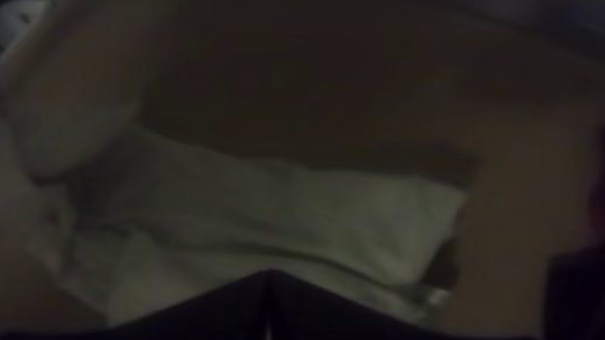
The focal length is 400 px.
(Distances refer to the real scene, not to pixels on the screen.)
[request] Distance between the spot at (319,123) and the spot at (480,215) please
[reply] roughly 15.8 centimeters
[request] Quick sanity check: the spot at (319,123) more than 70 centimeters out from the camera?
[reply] no
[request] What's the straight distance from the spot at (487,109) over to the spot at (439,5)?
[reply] roughly 15.5 centimeters
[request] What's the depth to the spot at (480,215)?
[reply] roughly 27.3 centimeters
